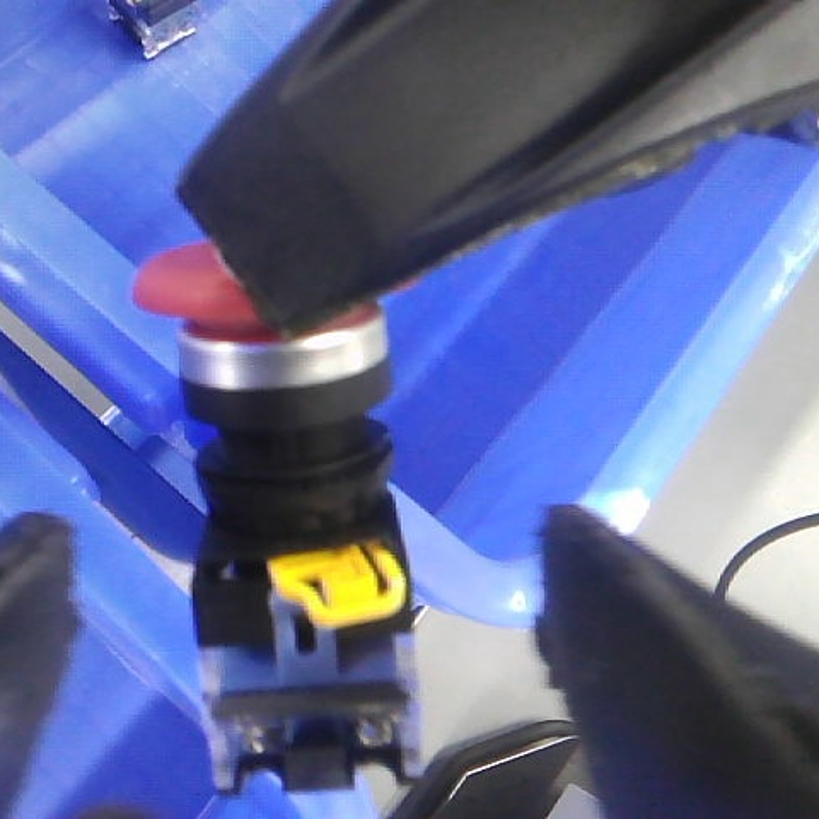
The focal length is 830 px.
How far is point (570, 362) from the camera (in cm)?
37.7
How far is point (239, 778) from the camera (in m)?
0.119
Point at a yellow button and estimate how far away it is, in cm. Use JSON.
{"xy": [354, 584], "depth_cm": 10.8}
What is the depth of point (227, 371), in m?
0.109
